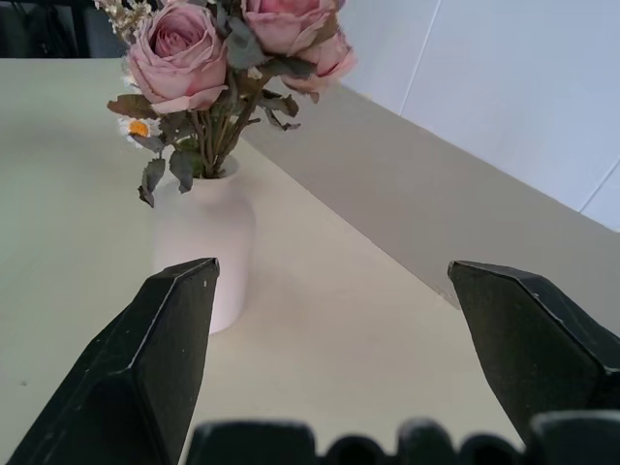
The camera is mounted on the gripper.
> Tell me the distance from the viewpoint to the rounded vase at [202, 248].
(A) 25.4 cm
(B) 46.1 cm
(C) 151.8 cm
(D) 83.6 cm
A
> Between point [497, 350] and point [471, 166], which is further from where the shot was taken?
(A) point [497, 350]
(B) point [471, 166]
B
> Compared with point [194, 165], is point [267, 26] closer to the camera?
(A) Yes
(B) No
A
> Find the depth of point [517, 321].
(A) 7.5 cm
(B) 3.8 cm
A
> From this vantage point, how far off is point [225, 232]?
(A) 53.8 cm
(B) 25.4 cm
B
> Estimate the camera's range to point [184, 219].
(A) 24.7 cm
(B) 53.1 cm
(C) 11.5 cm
A
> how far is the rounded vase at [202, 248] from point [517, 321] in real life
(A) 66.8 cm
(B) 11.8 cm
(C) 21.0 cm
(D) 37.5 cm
C
